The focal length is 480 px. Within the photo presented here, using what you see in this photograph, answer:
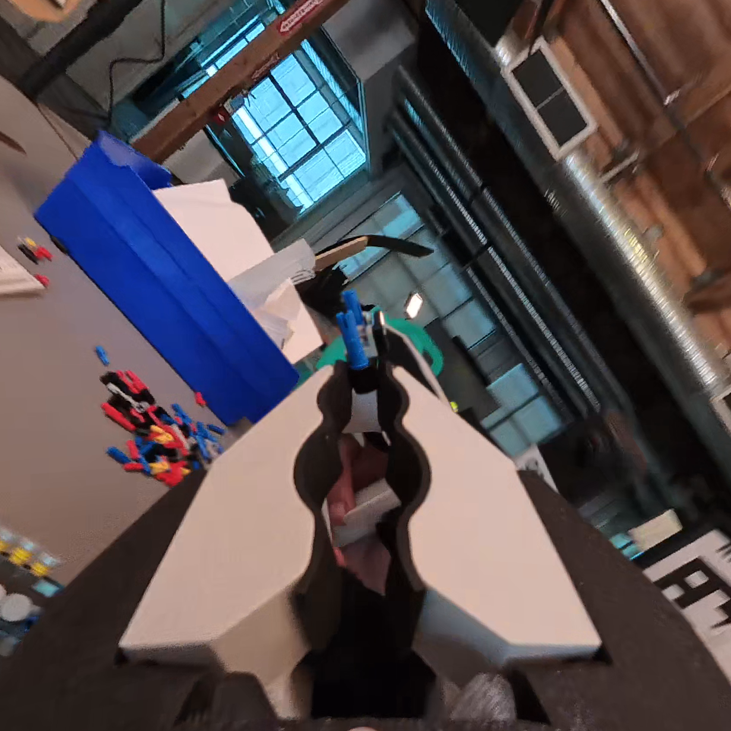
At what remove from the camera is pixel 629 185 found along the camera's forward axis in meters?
4.102

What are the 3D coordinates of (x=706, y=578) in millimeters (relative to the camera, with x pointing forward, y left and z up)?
(626, -476, -305)

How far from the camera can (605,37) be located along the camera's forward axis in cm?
366.1

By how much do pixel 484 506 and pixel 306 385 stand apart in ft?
0.195

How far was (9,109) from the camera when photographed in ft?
2.029

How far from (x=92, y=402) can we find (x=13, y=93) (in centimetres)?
56.5

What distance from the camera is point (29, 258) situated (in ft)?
1.334

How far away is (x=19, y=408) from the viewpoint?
274 millimetres

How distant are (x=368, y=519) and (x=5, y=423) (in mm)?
204

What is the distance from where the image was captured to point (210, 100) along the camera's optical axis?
4.250m

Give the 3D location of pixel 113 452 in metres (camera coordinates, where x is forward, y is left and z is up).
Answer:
(0.312, 0.166, -0.062)

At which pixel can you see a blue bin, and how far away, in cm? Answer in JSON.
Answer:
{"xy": [169, 277], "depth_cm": 47.9}

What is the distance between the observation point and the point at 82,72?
16.115 ft

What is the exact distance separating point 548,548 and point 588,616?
0.013 metres

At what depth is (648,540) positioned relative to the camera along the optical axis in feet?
11.172
